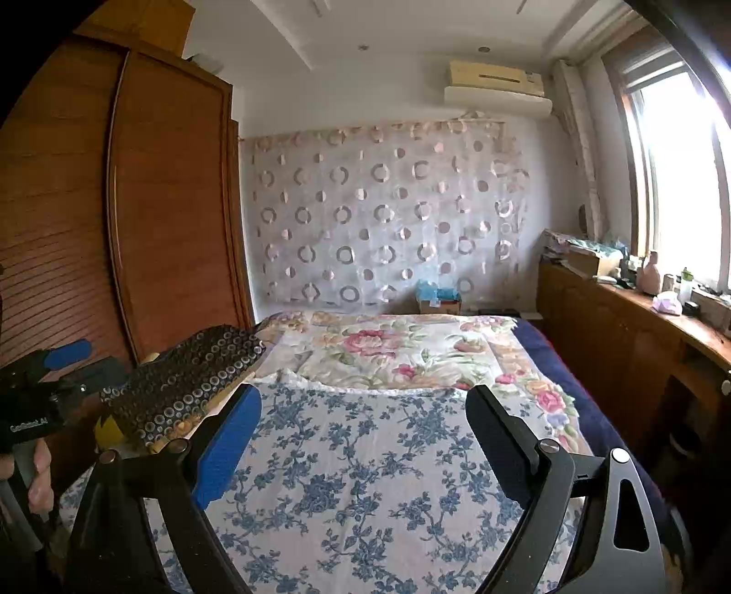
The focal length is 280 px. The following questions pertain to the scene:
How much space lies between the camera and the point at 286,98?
2000mm

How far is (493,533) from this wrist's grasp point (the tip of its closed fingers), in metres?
0.225

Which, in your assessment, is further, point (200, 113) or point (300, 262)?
point (300, 262)

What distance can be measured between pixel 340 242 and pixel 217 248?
119.2 cm

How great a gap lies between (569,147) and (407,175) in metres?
1.497

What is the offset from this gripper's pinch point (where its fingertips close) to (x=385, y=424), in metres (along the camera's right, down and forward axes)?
(0.028, 0.120, 0.258)

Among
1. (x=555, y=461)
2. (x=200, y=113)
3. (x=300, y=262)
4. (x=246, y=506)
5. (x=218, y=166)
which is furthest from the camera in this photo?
(x=300, y=262)

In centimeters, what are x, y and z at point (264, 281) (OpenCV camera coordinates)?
(-94.8, -29.4, 260.7)

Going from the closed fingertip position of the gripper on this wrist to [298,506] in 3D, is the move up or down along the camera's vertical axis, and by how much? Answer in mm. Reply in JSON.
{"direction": "down", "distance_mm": 168}

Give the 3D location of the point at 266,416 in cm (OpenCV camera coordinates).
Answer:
(-15.0, 15.9, 40.4)

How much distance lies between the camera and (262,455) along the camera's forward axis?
0.323 m

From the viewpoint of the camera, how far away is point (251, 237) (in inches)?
98.38

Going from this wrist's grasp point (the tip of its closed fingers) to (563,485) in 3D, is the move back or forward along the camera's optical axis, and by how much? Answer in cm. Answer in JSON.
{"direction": "back", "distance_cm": 7.5}

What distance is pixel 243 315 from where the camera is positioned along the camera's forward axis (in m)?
1.585

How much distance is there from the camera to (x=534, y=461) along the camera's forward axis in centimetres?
6.8

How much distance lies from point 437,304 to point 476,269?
1.595ft

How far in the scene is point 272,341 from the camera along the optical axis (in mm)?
1313

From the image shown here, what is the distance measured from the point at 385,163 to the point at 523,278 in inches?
57.52

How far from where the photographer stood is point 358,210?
2.244m

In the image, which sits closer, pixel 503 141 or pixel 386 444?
pixel 386 444

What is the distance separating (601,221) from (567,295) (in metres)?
0.679

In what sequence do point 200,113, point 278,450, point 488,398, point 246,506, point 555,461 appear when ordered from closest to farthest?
point 555,461 < point 488,398 < point 246,506 < point 278,450 < point 200,113

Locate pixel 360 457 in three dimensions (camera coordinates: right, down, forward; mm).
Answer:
(-5, 178, 325)

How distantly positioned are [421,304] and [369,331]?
0.818 metres

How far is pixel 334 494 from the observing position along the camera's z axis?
26.9 cm

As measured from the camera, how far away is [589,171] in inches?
57.85

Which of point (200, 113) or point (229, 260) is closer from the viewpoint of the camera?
point (200, 113)
